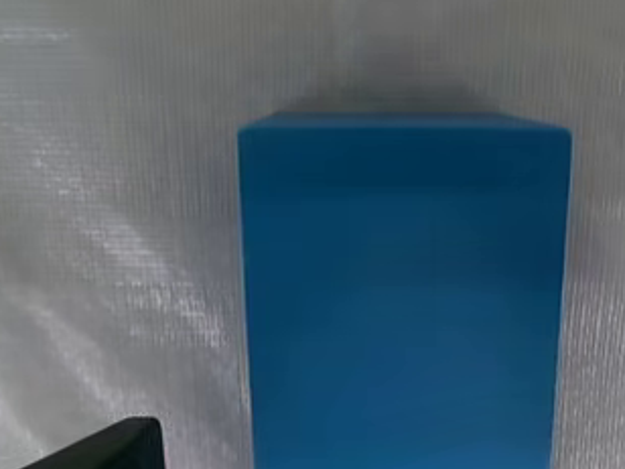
Query: Between point (467, 338) and point (203, 9), which is at greater depth?
Result: point (203, 9)
Query: Find the distance between point (451, 356) and the camera. I need it in inches. Just the number.
Result: 3.9
Query: How far is point (494, 43) from where the picture was taken (inches)? Just the number.
Result: 4.8
